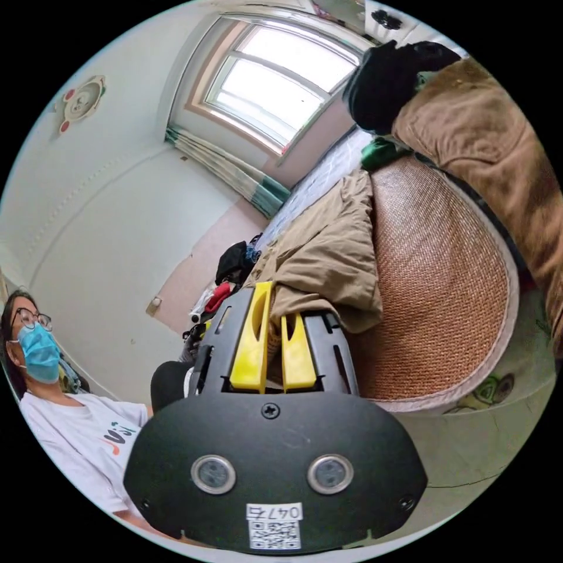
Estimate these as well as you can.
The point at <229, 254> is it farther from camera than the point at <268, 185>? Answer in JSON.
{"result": false}

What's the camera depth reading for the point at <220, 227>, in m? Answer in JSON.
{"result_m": 2.37}

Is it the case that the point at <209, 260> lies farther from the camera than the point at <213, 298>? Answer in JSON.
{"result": true}

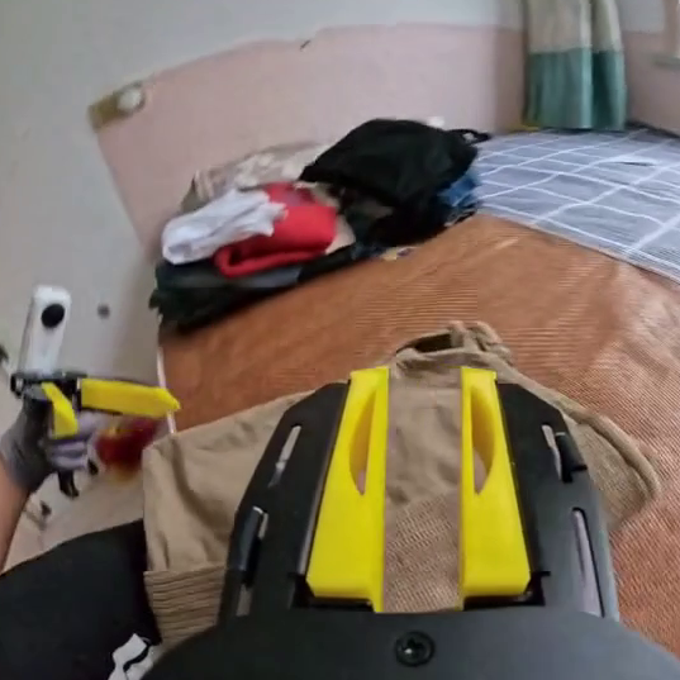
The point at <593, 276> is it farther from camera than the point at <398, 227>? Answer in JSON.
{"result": false}

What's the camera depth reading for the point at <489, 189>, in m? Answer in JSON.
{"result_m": 1.02}

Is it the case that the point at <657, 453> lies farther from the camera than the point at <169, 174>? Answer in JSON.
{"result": false}

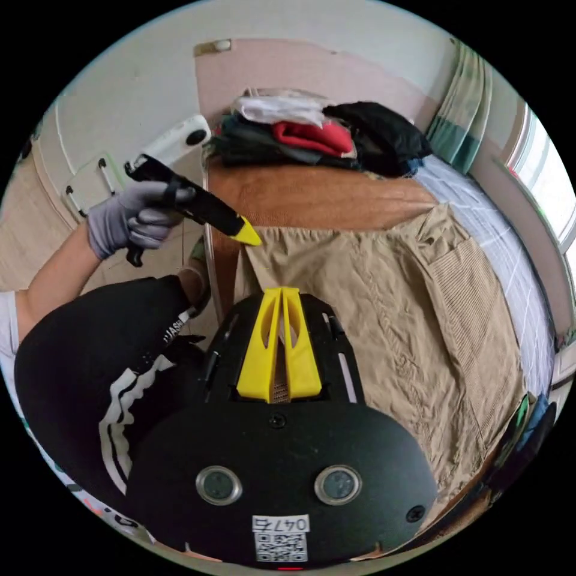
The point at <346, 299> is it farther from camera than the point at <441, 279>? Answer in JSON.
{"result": false}

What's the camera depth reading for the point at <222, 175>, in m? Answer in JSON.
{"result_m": 0.44}

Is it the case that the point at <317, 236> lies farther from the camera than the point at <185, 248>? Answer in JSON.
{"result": false}

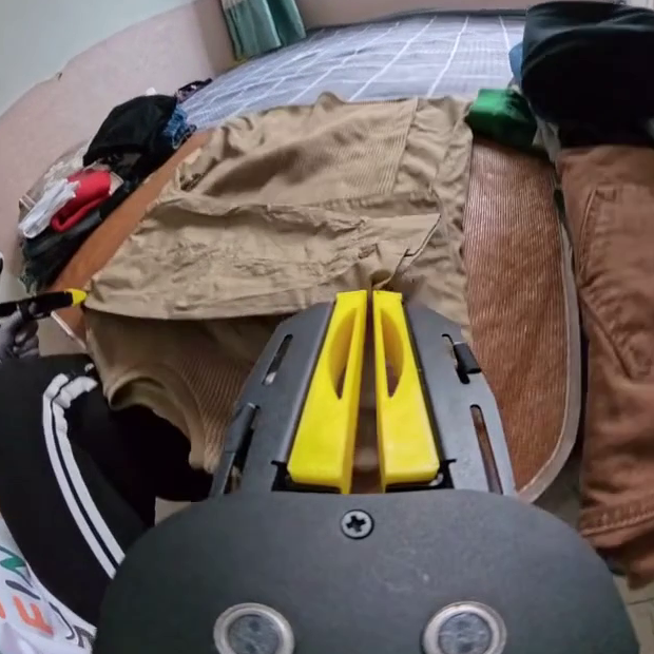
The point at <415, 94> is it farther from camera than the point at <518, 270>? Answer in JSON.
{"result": true}

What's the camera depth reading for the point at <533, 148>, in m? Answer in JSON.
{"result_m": 0.38}

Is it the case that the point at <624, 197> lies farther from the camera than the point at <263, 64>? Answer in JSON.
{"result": false}

